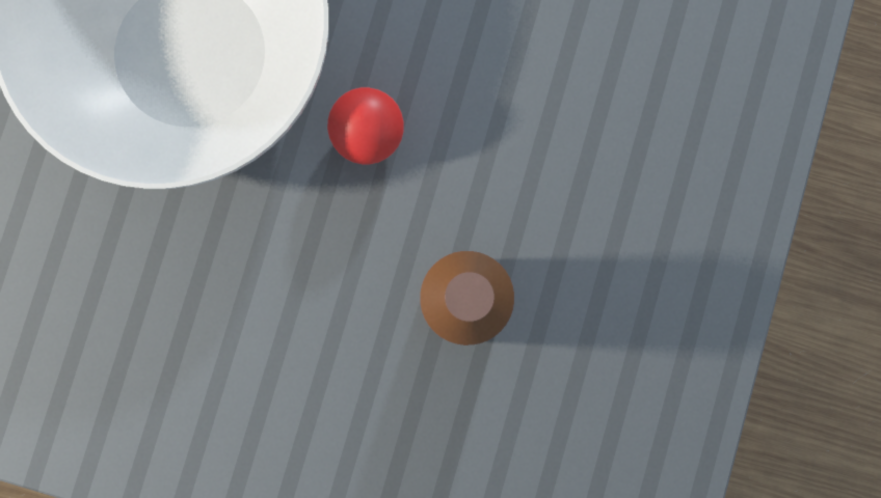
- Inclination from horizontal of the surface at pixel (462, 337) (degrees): 56°
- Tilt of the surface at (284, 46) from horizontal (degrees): 39°
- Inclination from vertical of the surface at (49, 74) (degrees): 39°
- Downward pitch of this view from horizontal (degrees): 86°
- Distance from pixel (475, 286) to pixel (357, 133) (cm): 16 cm
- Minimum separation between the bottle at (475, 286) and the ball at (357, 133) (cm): 9 cm
